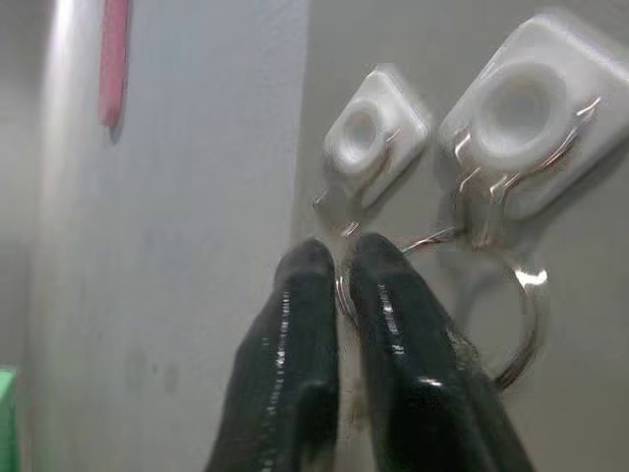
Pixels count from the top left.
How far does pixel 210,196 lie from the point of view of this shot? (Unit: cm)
Approximately 29.8 cm.
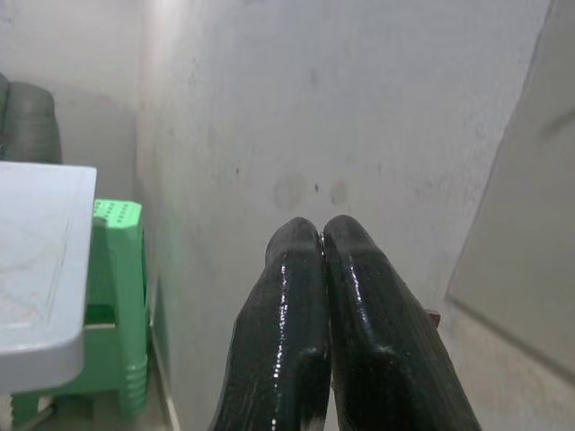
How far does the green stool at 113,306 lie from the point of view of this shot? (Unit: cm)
Approximately 92.7 cm.
